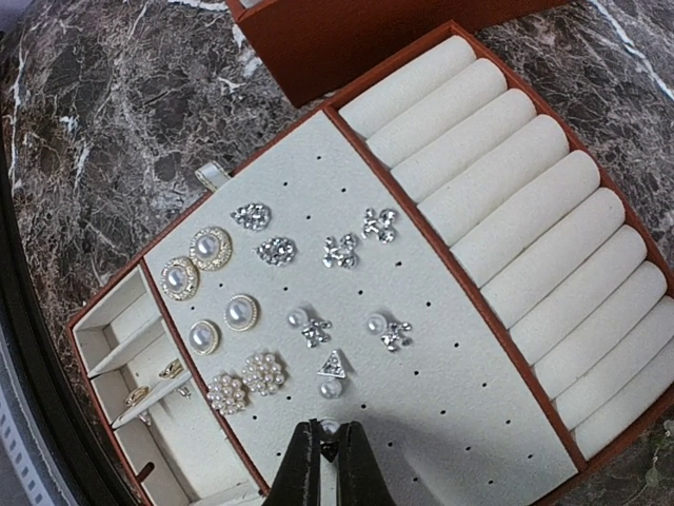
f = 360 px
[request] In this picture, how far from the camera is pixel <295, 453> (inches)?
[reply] 3.0 in
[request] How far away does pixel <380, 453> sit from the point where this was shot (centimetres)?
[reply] 9.6 cm
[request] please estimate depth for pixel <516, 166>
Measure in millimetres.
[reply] 100 mm
